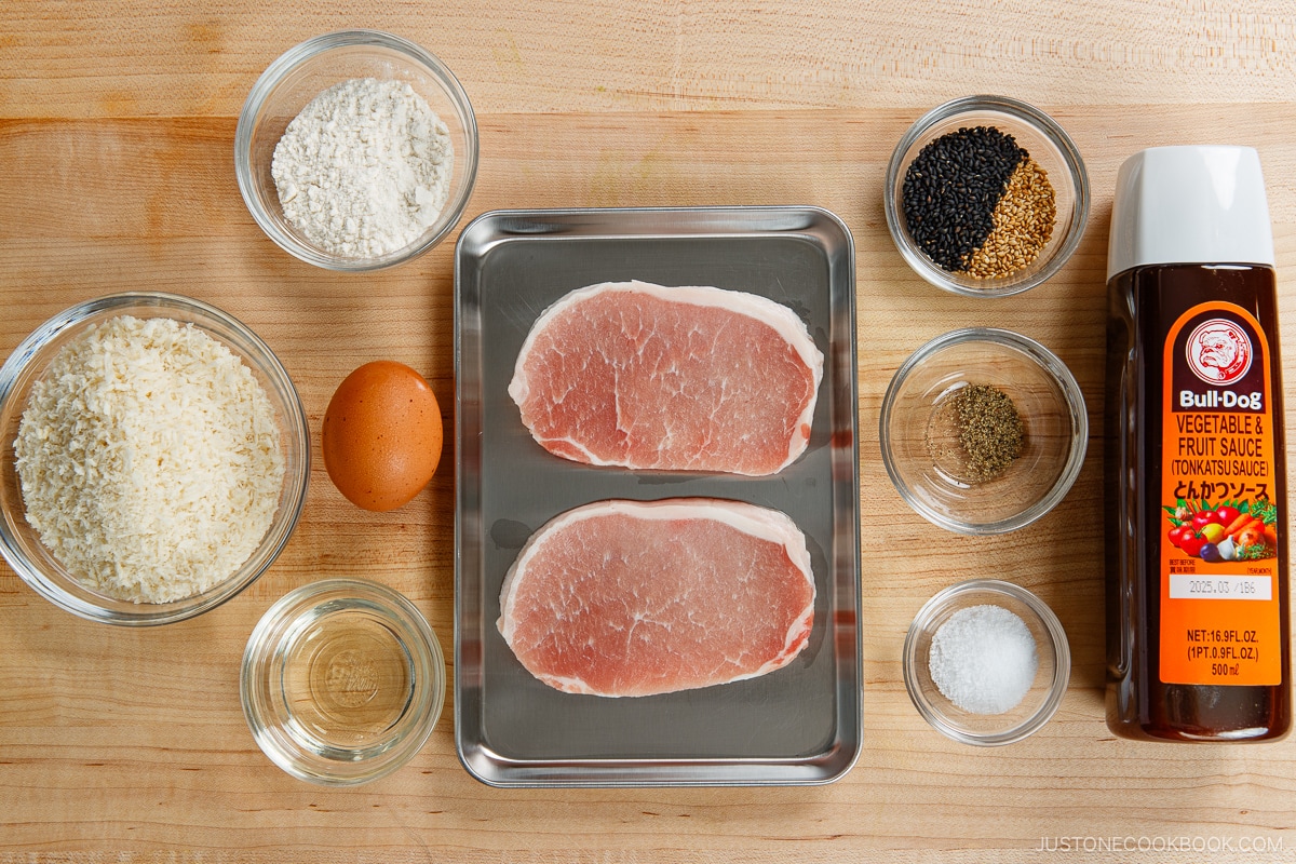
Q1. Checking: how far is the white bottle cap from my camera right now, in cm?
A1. approx. 33.8 cm

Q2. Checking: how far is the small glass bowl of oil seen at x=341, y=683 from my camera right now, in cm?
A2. approx. 38.2 cm

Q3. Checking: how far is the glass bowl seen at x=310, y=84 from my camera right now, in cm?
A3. approx. 38.3 cm

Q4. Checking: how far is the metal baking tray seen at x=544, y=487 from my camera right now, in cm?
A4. approx. 37.9 cm

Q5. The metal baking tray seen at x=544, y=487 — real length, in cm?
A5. approx. 21.5 cm

